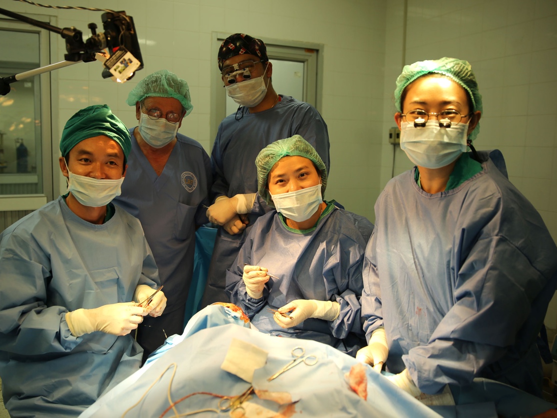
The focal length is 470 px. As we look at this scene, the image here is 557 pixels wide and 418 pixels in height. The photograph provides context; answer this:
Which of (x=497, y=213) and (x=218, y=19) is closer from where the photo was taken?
(x=497, y=213)

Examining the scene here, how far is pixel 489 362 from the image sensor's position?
135 centimetres

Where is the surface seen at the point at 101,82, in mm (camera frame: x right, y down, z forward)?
(-1392, -997, 3612)

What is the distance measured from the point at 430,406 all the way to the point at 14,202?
10.9 feet

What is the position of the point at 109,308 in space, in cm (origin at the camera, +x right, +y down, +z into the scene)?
(-57, 33, 155)

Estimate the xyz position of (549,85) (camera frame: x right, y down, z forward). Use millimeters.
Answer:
(1822, -837, 3323)

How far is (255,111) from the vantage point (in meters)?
2.50

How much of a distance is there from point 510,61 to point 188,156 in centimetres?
261

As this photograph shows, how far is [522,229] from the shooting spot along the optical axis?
1.35 m

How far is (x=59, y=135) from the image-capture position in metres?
3.55

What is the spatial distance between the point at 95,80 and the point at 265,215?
2269 mm

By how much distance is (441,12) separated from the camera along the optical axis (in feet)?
13.6

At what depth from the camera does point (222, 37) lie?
158 inches

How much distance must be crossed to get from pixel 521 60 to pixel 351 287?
2.58 m

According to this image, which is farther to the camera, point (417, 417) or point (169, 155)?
point (169, 155)

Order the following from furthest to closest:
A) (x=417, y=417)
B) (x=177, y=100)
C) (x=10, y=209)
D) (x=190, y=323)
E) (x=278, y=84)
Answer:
(x=278, y=84)
(x=10, y=209)
(x=177, y=100)
(x=190, y=323)
(x=417, y=417)

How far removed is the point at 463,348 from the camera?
4.44 ft

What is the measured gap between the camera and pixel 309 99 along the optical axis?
4584mm

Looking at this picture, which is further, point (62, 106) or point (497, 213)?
point (62, 106)

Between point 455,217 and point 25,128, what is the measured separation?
336 centimetres

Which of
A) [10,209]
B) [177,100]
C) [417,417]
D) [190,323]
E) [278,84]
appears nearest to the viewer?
[417,417]

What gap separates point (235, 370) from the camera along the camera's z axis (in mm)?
1299

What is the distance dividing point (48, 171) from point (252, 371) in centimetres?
300
